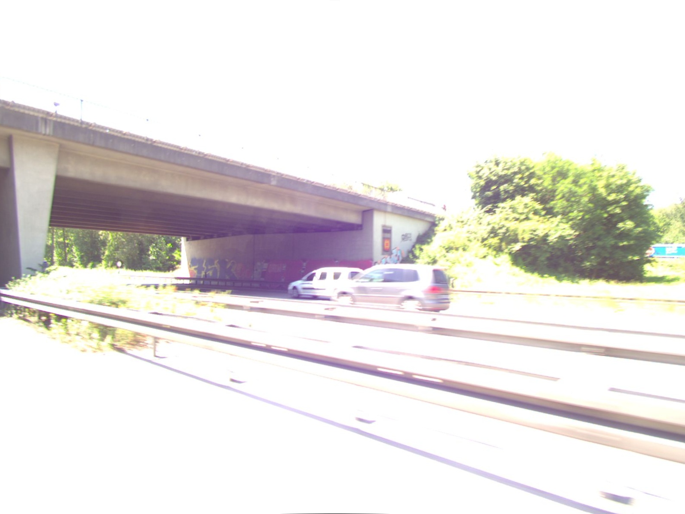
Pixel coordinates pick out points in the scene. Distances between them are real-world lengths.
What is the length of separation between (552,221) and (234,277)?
29.4 metres

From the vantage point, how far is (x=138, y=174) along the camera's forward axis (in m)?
18.4

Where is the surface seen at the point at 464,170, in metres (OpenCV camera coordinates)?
(10.90, -7.54, 38.38)

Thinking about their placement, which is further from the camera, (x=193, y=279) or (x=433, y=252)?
(x=193, y=279)

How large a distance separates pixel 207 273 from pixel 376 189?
23043 mm

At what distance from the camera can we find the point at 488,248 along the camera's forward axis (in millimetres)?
33747

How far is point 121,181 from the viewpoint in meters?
17.9

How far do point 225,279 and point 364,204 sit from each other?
20.1m

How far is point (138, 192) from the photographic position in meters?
21.3

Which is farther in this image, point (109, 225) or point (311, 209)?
point (109, 225)

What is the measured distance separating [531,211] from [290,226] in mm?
18730

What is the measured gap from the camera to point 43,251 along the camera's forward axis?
1518cm

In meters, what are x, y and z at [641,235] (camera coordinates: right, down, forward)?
(25.64, -1.77, 36.97)

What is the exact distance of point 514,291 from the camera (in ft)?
37.3

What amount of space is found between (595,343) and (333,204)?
24.8m

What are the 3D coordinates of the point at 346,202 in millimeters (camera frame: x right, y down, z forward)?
(289, -3492, 28208)

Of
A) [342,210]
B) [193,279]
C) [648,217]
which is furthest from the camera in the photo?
[193,279]

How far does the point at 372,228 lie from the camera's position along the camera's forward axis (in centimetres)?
3139

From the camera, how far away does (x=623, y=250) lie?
36.2 meters

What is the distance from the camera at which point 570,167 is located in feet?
119

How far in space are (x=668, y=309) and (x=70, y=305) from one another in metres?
21.5

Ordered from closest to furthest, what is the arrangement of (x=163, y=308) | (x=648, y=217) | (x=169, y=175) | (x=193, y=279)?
(x=163, y=308) < (x=169, y=175) < (x=648, y=217) < (x=193, y=279)
